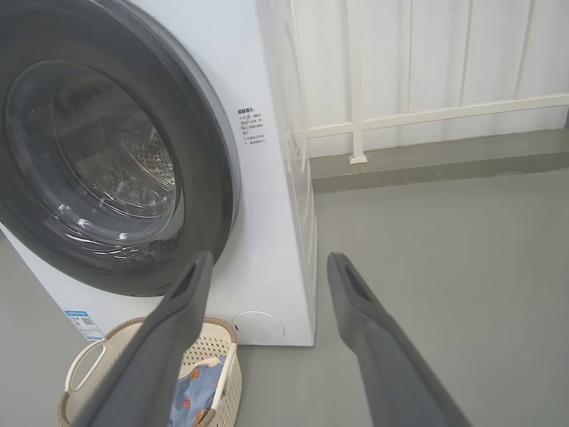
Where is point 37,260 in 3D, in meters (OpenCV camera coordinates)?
(-0.529, 0.098, 0.573)

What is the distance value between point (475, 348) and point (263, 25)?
66.1 centimetres

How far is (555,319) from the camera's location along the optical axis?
60.4 centimetres

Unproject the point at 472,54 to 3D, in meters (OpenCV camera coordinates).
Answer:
(0.665, -0.562, 1.119)

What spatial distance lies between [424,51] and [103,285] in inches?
50.76

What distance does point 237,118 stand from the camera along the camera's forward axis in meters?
0.390

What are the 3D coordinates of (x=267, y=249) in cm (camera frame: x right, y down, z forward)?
(-3.0, 6.1, 48.9)

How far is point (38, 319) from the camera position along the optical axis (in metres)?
0.843

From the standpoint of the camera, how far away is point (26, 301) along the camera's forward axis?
93.9cm

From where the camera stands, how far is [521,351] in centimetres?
55.6

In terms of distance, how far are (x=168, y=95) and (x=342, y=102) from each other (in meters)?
1.042

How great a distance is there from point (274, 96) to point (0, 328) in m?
1.145

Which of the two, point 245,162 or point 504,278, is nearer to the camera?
point 245,162

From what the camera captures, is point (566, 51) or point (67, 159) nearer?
point (67, 159)

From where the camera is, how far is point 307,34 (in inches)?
45.59

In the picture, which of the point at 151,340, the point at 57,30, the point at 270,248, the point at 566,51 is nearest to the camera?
the point at 151,340

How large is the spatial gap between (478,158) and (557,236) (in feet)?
1.467

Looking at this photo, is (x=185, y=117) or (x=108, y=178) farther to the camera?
(x=108, y=178)

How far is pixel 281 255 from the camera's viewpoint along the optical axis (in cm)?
49.1

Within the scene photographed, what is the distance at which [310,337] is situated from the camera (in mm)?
593

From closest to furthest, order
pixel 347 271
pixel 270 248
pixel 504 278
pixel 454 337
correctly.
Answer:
pixel 347 271, pixel 270 248, pixel 454 337, pixel 504 278

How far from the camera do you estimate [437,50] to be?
114.3 centimetres

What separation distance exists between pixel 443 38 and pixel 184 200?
3.820ft
